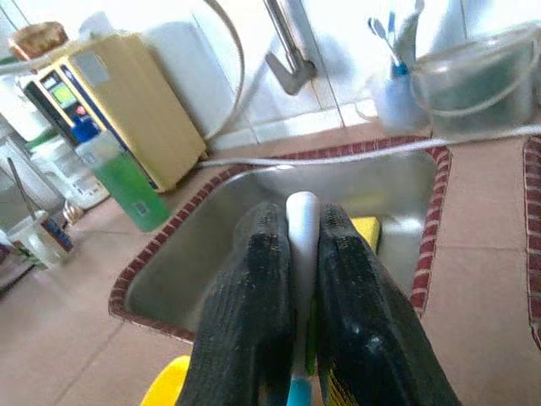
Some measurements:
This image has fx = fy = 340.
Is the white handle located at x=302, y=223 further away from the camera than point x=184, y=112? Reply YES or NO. NO.
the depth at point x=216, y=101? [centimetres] 67.3 cm from the camera.
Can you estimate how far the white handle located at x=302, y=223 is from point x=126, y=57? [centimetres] About 63.1 cm apart.
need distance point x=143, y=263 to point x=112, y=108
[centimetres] Estimated: 26.3 cm.
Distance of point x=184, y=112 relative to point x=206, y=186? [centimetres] Roughly 17.4 cm.
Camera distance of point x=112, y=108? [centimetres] Its depth is about 56.7 cm.
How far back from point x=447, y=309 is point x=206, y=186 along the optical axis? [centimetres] Just about 39.5 cm.
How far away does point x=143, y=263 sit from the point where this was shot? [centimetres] It's roughly 52.1 cm from the lens.
